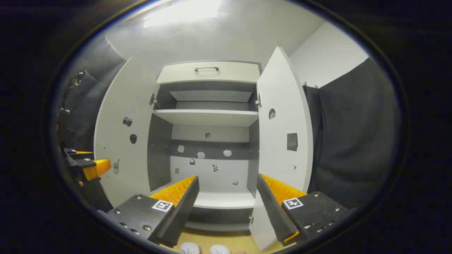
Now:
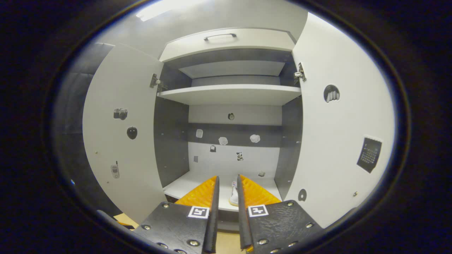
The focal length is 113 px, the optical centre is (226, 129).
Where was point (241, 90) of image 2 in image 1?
[217, 114]
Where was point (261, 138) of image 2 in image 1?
[233, 152]
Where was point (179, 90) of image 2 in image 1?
[169, 110]
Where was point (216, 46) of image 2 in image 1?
[203, 78]
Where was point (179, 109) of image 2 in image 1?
[166, 126]
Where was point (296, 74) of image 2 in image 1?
[256, 102]
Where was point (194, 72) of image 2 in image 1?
[180, 96]
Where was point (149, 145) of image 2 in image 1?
[143, 152]
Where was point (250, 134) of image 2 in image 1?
[223, 149]
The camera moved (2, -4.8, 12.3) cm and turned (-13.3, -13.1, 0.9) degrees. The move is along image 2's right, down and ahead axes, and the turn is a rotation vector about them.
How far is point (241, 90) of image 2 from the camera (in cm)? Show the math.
Same point in image 1: (217, 114)
Lens distortion: too large to triangulate
Estimated depth ~ 32.4 cm
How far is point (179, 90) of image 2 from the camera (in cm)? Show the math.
Same point in image 1: (169, 110)
Lens distortion: too large to triangulate
Estimated depth ~ 34.2 cm
